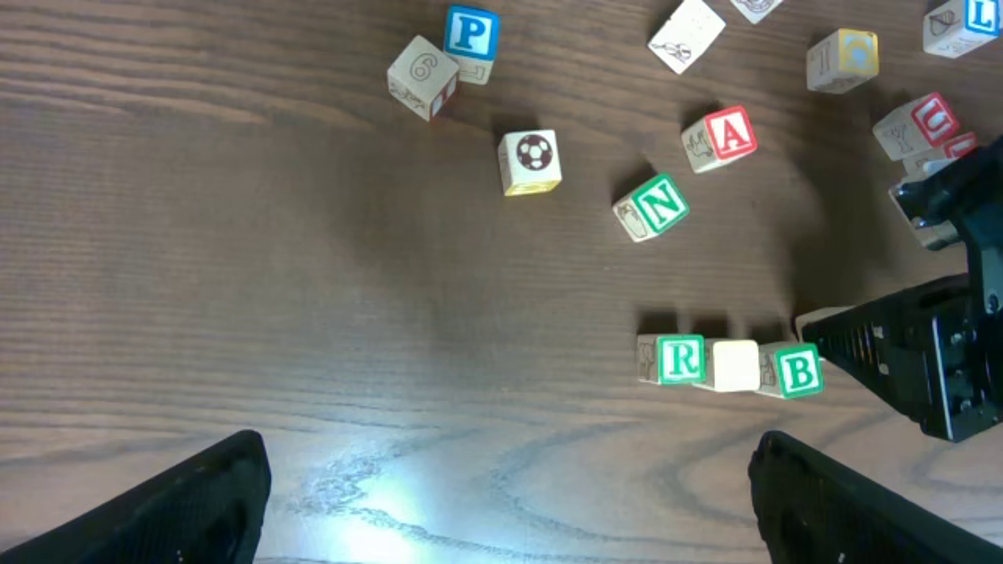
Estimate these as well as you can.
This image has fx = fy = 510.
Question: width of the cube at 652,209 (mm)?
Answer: 39

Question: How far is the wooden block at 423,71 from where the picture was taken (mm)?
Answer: 289

